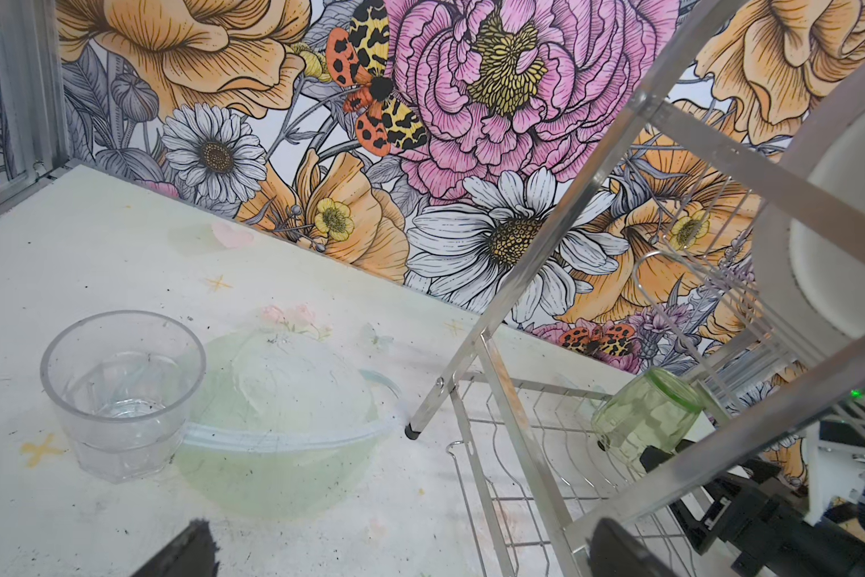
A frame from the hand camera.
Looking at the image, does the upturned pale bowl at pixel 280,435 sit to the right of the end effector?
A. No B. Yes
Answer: A
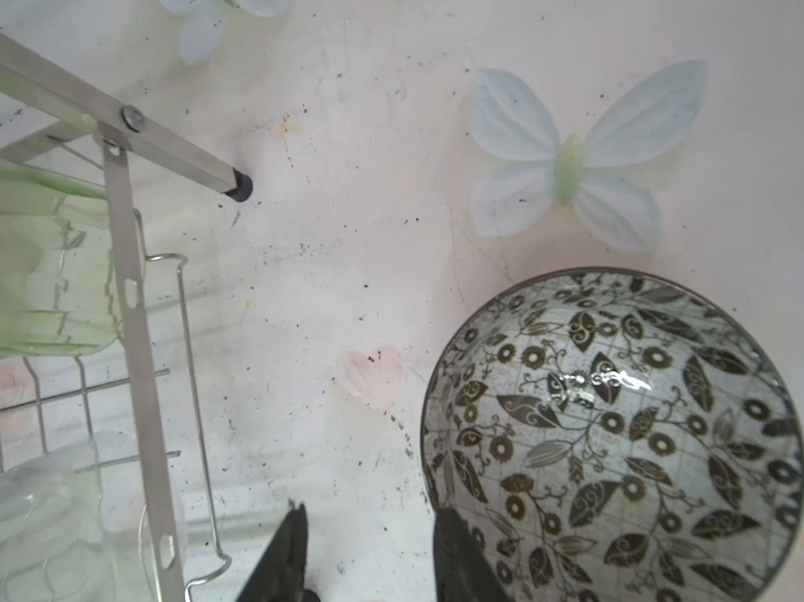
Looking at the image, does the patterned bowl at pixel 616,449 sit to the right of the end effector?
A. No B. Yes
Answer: B
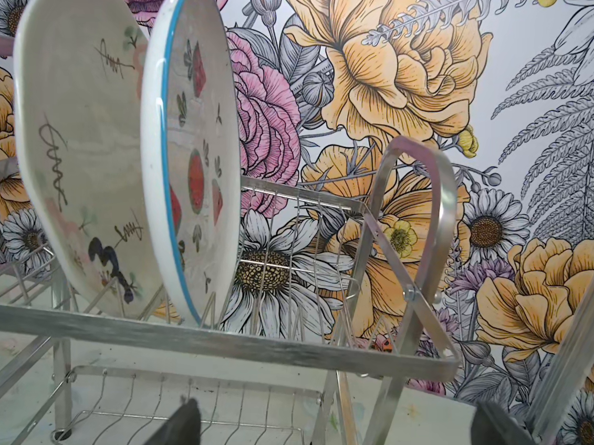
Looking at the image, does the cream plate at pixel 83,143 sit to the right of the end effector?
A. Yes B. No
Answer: B
